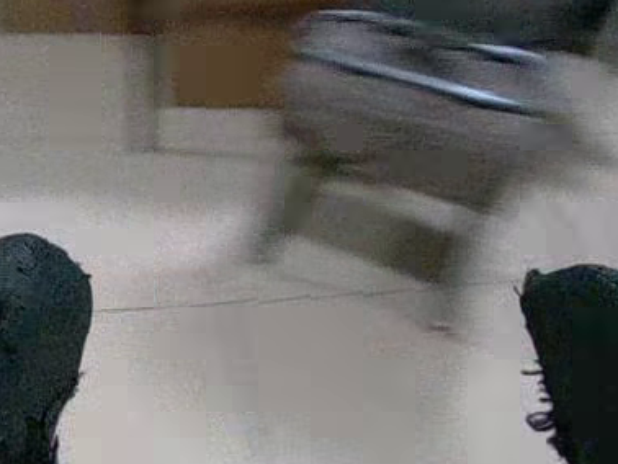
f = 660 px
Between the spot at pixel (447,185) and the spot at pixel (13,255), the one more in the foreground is the spot at pixel (13,255).
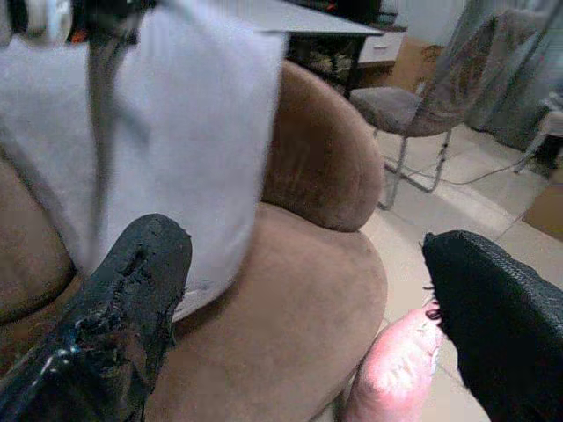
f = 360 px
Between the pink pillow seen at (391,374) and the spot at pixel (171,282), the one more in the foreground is the spot at pixel (171,282).
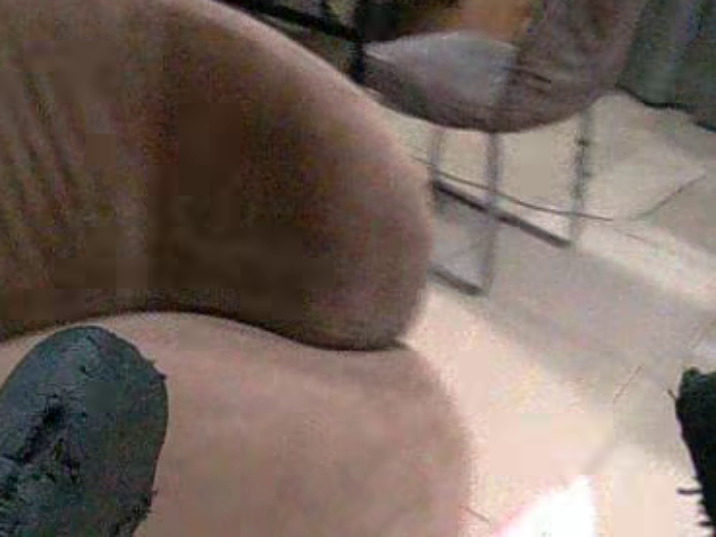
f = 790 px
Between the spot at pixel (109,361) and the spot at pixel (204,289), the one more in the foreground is the spot at pixel (109,361).
